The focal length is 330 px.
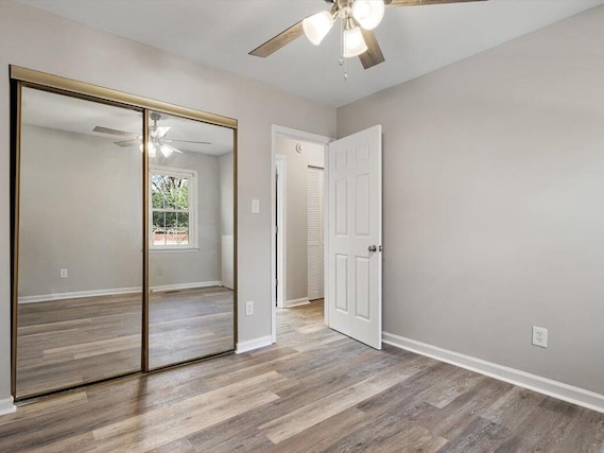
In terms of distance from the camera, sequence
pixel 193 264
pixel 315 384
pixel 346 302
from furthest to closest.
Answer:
pixel 346 302 > pixel 193 264 > pixel 315 384

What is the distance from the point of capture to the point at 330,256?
3.68 meters

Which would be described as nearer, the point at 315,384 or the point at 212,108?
the point at 315,384

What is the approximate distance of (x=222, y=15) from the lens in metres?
2.15

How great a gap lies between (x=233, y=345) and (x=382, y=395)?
1376 mm

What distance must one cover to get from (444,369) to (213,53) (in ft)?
10.3

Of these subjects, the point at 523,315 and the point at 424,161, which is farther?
the point at 424,161

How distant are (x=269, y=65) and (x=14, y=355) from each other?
2760 mm

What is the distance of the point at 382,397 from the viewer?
2221 millimetres

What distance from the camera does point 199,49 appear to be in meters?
2.54

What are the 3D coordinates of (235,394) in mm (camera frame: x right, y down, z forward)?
(-454, 1134, 2216)

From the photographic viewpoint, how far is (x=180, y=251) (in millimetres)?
2739

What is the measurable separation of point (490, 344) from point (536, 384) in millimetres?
354

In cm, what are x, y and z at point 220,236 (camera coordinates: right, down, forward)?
(-74, 9, 294)

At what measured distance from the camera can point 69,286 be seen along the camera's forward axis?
89.3 inches

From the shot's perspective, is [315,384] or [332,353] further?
[332,353]

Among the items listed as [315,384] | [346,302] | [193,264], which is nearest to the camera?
[315,384]

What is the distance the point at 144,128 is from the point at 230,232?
1.09 m

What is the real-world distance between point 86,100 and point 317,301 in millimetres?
3770

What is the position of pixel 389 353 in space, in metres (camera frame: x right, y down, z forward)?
(0.78, 1.15, 3.00)

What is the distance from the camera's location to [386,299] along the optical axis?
3.32 m

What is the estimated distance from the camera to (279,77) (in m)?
3.04

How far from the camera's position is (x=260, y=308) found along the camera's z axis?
3.14 metres
